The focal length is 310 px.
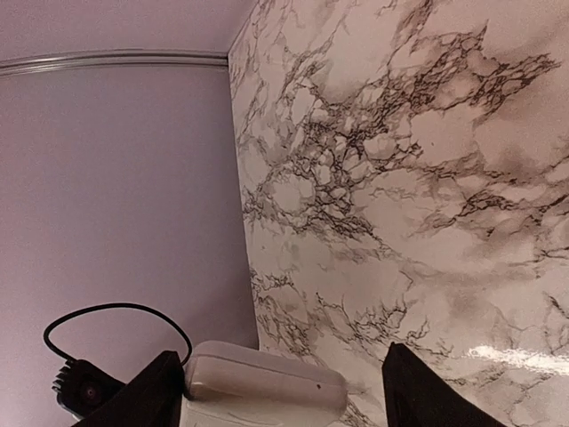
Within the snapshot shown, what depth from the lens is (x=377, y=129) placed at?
25.3 centimetres

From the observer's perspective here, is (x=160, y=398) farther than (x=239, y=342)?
No

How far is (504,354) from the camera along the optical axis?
5.91 inches

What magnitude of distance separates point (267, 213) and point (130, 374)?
0.447 meters

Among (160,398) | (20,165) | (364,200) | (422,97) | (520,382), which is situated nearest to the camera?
(160,398)

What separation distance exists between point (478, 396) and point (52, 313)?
685 mm

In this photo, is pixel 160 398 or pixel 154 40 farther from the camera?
pixel 154 40

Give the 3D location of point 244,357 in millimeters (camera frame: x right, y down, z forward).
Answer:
(-10, 43, 84)

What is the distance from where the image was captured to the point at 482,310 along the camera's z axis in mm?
170

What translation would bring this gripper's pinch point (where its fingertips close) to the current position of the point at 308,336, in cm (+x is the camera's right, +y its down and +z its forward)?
(4.0, 12.1, 30.4)

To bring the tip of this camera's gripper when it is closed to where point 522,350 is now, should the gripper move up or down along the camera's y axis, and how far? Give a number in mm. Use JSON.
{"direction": "down", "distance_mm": 38}

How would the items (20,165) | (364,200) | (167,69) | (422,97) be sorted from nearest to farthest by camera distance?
(422,97), (364,200), (20,165), (167,69)

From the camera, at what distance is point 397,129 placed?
232mm

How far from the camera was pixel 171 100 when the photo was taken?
633mm

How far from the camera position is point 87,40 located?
49.7 centimetres

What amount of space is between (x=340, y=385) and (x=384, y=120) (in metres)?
0.220

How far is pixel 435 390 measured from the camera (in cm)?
6.3

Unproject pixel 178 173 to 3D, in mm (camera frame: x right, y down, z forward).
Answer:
(-211, -81, 623)

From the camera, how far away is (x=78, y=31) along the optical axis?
459mm

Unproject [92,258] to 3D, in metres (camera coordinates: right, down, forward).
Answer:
(-0.371, 0.094, 0.531)

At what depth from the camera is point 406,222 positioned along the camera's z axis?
0.233m

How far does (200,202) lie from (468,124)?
548 mm

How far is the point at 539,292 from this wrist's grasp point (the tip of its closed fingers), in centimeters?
15.9

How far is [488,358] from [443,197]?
0.121 metres

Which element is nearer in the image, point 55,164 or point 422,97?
point 422,97

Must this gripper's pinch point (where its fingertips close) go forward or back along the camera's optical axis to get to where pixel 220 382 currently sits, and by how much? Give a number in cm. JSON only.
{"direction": "back", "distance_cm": 1.7}

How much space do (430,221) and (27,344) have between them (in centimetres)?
72.6
